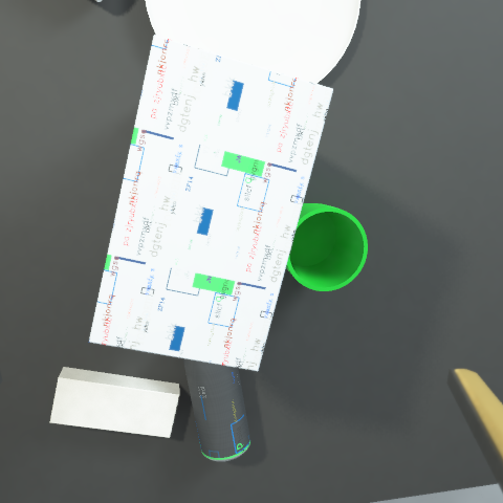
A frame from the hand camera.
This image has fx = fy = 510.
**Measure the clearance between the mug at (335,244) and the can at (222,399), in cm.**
about 7.3 cm

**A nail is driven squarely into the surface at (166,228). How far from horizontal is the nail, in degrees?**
about 90°

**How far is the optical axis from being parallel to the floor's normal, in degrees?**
about 14°

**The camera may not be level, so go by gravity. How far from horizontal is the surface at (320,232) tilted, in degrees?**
about 0°

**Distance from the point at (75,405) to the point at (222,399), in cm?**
about 14.6 cm

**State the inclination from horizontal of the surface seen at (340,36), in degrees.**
about 25°

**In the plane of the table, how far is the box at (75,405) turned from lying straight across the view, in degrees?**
about 14°

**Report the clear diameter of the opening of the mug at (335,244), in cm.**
about 7.1 cm

